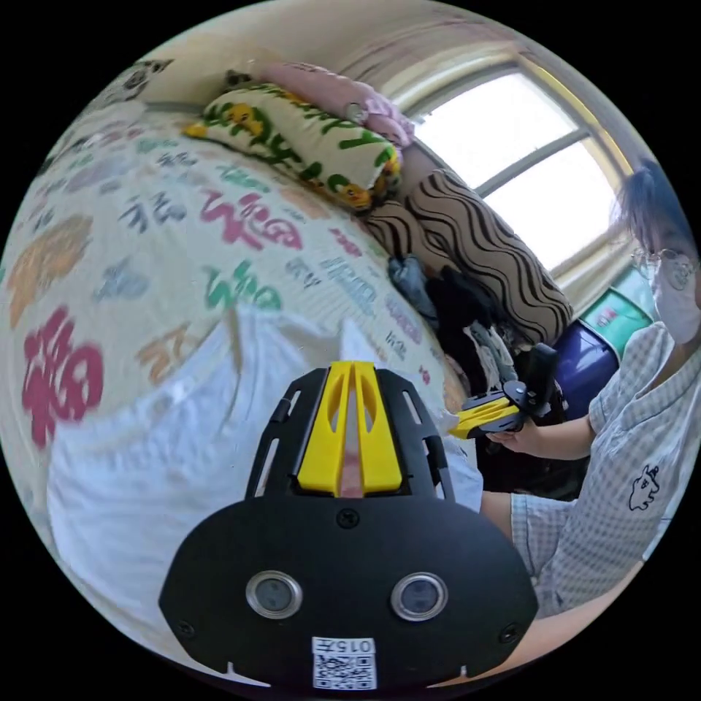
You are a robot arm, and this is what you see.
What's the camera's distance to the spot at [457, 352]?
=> 764 mm
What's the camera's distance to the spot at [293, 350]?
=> 270 mm
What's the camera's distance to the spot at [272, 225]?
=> 367 mm
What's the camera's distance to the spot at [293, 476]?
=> 62 mm
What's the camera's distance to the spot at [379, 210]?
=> 871 mm
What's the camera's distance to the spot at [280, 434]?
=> 76 mm
